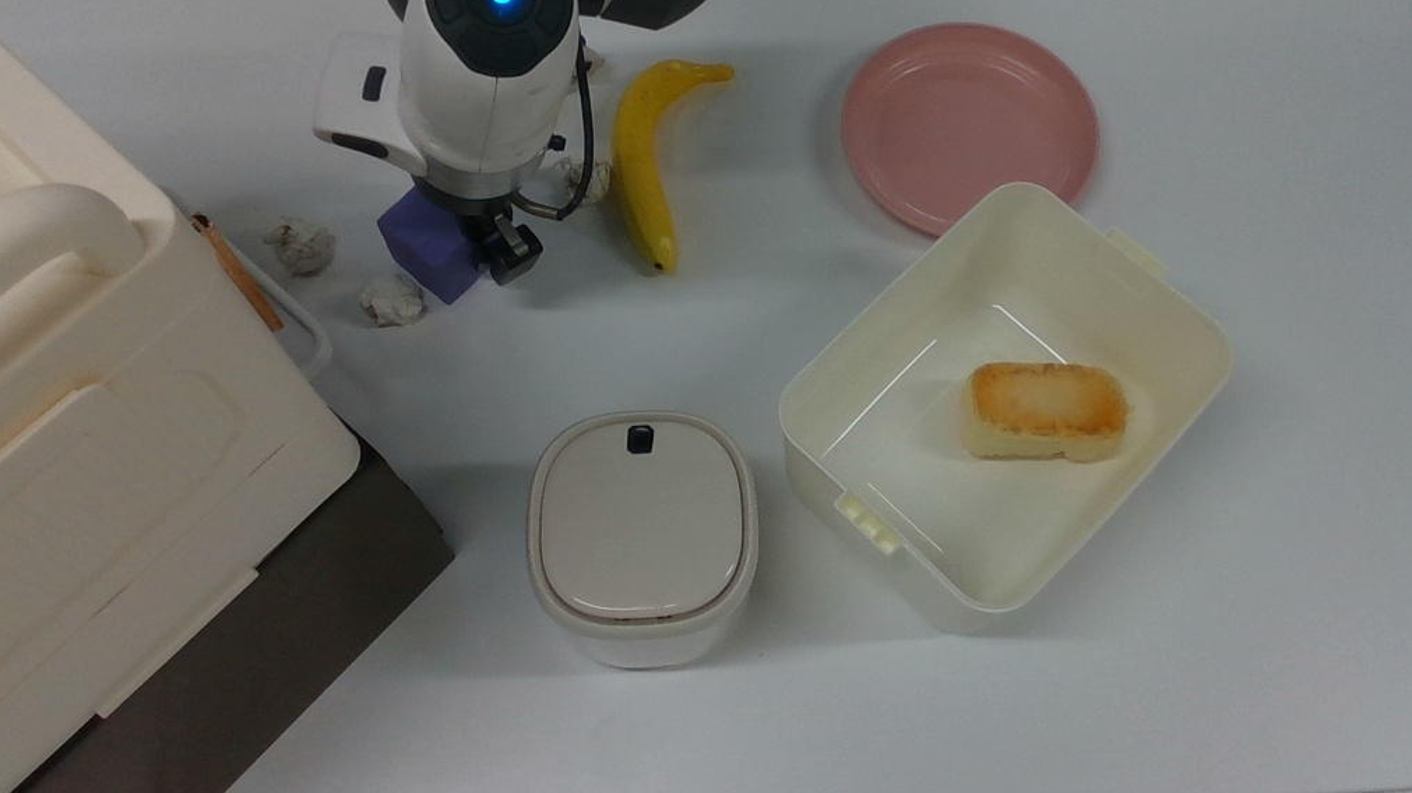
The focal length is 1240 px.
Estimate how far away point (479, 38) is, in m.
0.577
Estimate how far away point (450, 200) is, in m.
0.761
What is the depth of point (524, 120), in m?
0.631
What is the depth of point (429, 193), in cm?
76.6
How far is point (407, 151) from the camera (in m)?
0.694
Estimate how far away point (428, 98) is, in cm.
61.7
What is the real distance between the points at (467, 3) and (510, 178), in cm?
15.5
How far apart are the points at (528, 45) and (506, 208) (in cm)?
23.2
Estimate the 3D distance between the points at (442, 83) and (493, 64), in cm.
3.0
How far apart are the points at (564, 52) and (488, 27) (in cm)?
4.1
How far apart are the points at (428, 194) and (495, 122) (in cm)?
16.9
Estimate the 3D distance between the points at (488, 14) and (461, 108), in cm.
5.3
